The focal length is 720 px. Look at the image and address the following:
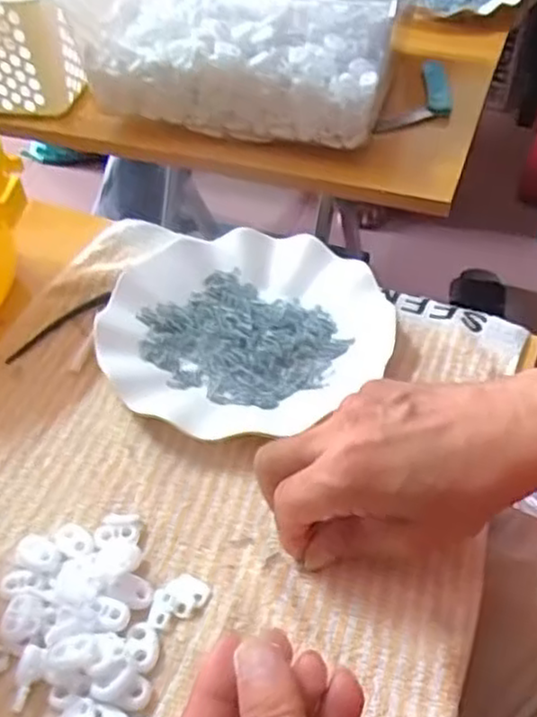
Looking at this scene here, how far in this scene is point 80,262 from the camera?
537mm

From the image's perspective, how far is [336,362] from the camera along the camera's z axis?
17.40 inches

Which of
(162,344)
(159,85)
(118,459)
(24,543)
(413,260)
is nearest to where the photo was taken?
(24,543)

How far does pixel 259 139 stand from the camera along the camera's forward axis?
64.8cm

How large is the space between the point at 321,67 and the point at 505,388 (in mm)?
369

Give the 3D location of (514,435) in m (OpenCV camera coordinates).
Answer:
(0.107, 0.034, 0.309)

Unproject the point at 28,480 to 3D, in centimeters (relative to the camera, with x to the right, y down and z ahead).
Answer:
(-13.5, 6.8, 40.1)

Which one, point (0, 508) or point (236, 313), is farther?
point (236, 313)

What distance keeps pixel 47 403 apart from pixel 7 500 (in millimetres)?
70

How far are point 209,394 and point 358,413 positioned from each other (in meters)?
0.136

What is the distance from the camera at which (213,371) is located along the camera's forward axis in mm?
448

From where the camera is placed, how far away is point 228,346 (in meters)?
0.459

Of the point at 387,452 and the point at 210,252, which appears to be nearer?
the point at 387,452

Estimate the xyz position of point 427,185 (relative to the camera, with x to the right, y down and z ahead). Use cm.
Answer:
(13.9, -15.0, 62.8)

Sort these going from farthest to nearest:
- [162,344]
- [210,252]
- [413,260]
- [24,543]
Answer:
1. [413,260]
2. [210,252]
3. [162,344]
4. [24,543]

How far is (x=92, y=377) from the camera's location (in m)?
0.451

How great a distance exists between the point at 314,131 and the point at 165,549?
1.317 feet

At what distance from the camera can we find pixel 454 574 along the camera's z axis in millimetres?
351

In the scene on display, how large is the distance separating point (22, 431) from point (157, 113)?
0.351 meters

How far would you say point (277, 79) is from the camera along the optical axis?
1.973 ft

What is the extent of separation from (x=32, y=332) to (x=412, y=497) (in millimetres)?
295

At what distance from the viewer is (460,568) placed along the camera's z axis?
35.3cm
